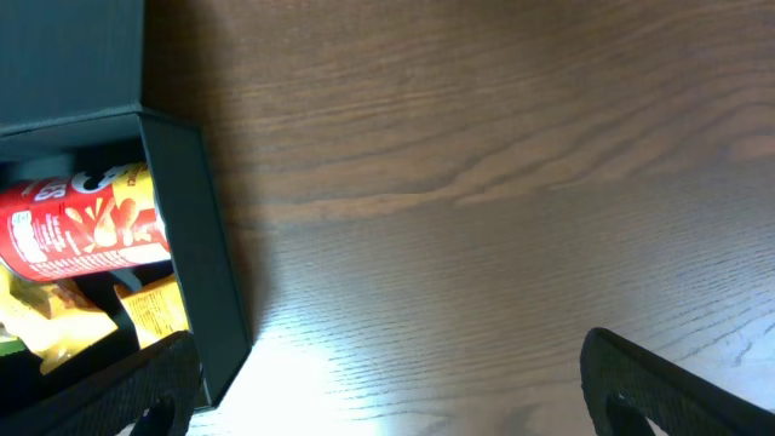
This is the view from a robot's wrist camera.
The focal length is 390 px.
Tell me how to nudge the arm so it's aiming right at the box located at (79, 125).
left by 0.164 m and up by 0.029 m
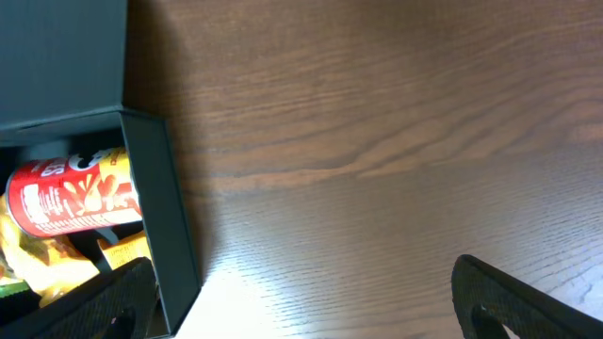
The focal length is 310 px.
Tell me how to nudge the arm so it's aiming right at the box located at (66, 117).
left by 0.161 m and up by 0.016 m
